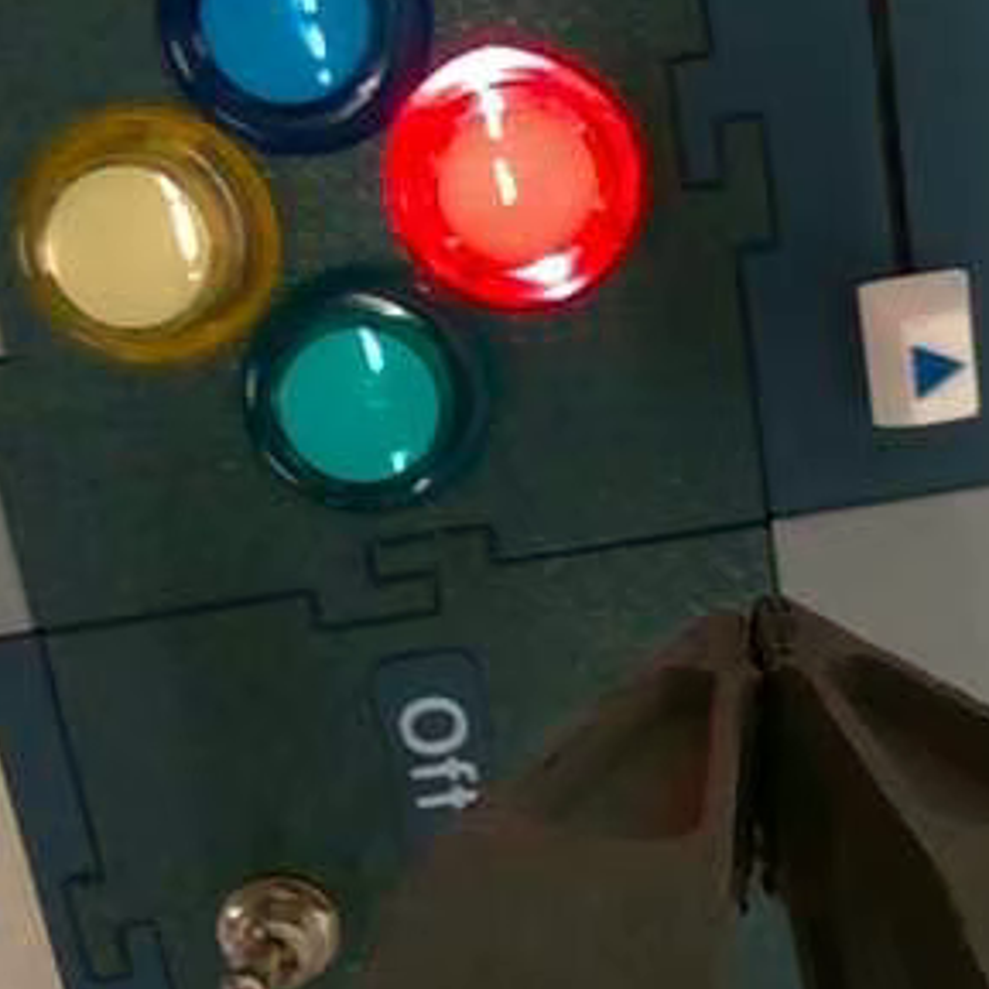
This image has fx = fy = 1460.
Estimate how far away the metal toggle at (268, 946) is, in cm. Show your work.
Physical span: about 1.7 cm
Edges: (220, 946), (340, 946)
Span in the image = 340 - 220 = 120 px
Depth = focal length * physical span / span in the image = 1460 * 1.7 / 120 = 20.7 cm
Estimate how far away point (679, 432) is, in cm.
19.7
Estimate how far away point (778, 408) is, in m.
0.20
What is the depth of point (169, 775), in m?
0.20
